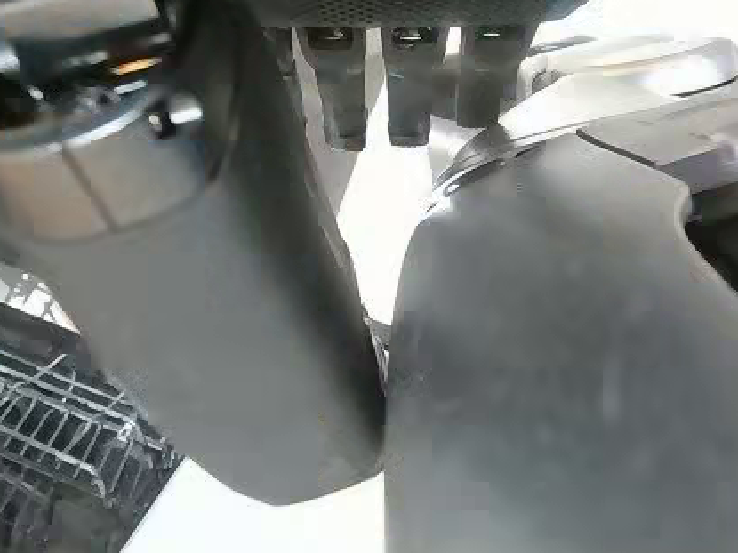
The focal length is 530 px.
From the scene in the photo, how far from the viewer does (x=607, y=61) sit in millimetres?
176

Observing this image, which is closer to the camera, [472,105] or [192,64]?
[192,64]

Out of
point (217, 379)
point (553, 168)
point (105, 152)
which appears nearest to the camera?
point (105, 152)

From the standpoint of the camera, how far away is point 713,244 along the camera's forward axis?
0.221 ft

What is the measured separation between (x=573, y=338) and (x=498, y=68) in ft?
0.240

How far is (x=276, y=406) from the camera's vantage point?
0.240 ft

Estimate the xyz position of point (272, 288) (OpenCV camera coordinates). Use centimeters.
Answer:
(-1.1, 0.1, 6.1)

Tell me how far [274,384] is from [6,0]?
49mm

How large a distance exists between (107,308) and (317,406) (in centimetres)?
3.1

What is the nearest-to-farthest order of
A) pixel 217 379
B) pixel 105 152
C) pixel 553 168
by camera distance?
pixel 105 152 < pixel 217 379 < pixel 553 168

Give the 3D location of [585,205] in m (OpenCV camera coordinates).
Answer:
(0.033, -0.011, 0.081)

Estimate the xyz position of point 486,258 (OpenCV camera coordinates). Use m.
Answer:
(0.018, -0.003, 0.081)

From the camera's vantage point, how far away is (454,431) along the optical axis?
0.063 metres

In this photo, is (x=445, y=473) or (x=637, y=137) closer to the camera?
(x=445, y=473)

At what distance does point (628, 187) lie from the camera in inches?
3.28

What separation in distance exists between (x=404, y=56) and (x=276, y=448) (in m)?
0.094

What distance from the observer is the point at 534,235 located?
0.261ft

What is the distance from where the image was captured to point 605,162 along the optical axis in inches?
3.75

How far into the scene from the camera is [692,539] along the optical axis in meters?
0.047

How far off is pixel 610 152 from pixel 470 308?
0.049 metres

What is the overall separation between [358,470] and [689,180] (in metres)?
0.069

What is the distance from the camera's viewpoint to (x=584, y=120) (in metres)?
0.138
